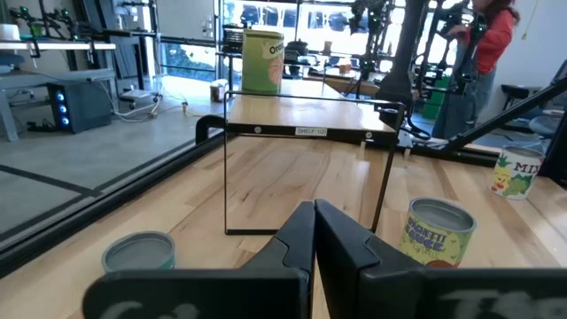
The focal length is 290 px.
Seen from the hand camera, aiming at the green can at (262, 47) calls for a shift up.
For alignment with the green can at (262, 47), the direction of travel is left.
The along-axis distance from the fingertips to the green can at (262, 47) works out to thirty-six centimetres.
